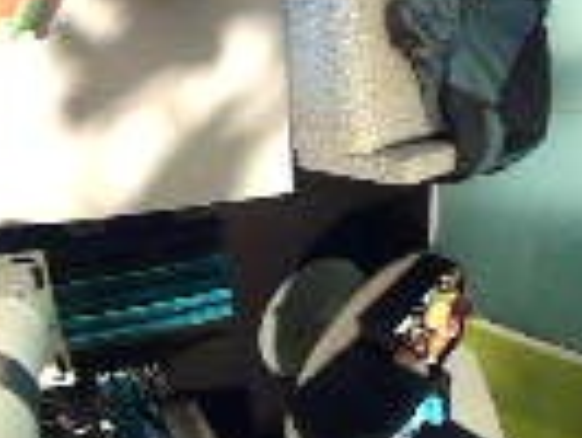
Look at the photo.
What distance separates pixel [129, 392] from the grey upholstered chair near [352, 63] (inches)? About 37.5 in
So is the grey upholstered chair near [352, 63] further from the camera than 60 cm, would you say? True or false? True
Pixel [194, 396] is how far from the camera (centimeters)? About 136.9 cm
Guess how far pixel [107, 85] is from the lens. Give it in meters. About 0.284 m
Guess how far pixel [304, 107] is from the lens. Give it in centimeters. About 113.8 cm
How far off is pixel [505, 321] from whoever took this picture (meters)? About 1.824 m
